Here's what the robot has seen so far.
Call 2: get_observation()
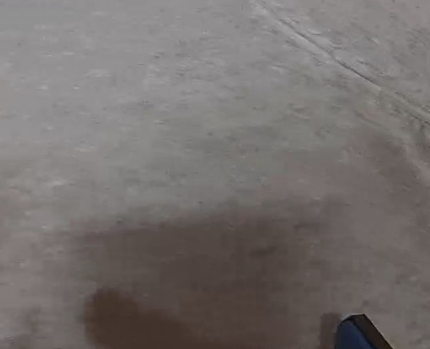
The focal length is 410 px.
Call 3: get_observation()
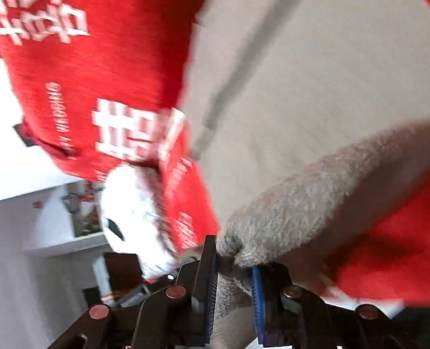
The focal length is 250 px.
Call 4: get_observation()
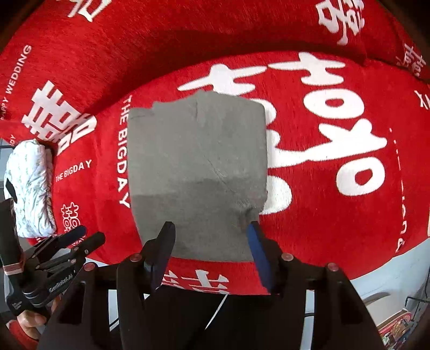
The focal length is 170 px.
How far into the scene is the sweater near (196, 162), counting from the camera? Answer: 24.3 centimetres
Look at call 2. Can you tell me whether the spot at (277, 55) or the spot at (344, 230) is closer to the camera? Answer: the spot at (344, 230)
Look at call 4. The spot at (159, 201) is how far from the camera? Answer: 26.1 centimetres
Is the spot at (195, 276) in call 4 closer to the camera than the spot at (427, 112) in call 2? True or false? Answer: false
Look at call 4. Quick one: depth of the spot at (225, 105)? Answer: 24.4 centimetres
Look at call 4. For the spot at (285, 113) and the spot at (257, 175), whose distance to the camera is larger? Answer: the spot at (285, 113)
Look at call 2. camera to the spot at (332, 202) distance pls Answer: 13.9 centimetres
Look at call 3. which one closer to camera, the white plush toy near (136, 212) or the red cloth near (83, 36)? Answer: the red cloth
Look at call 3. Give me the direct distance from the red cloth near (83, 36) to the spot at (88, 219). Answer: 301.3 centimetres
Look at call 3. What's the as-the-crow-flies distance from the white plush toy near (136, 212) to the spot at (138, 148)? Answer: 26.5 centimetres
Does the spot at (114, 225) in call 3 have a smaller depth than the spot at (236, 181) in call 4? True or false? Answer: false
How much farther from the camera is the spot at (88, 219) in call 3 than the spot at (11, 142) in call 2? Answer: 281.1 centimetres
